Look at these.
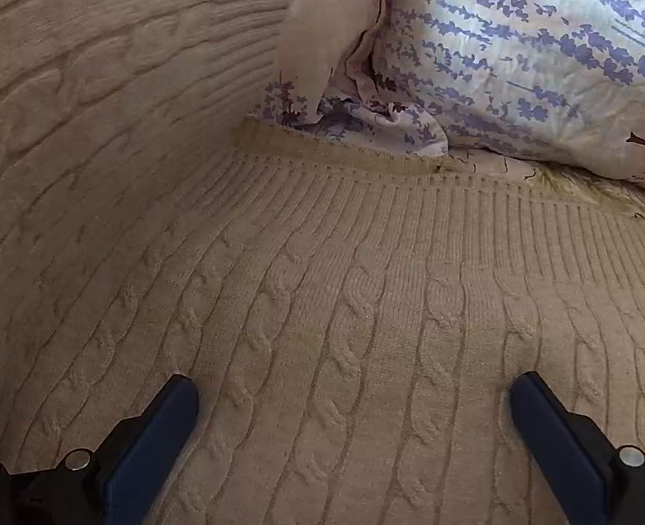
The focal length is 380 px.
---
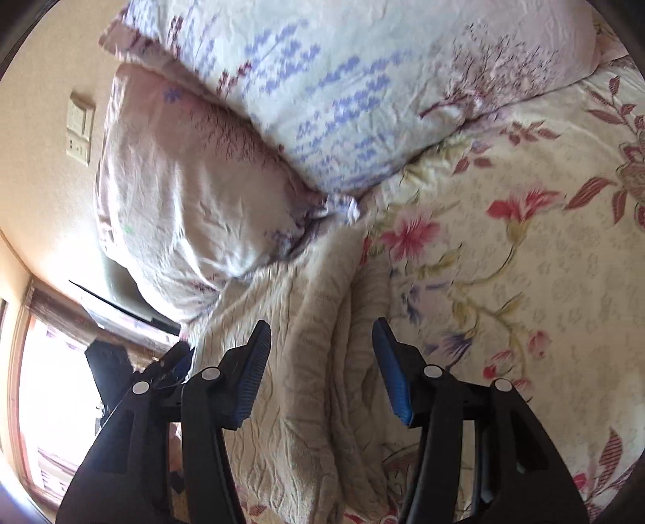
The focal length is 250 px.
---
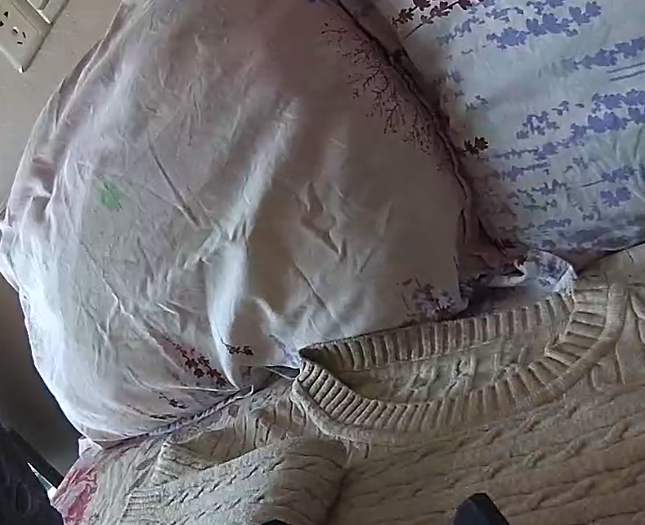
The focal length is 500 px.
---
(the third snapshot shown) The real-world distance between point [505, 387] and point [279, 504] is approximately 127 mm.
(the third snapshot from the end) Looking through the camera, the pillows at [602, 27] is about 108 mm away.
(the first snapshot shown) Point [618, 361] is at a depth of 99 mm.
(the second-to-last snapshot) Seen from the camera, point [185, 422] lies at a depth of 51 mm.
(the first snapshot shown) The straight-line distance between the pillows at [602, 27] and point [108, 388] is 241 mm.
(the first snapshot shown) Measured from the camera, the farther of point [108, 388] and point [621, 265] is point [621, 265].
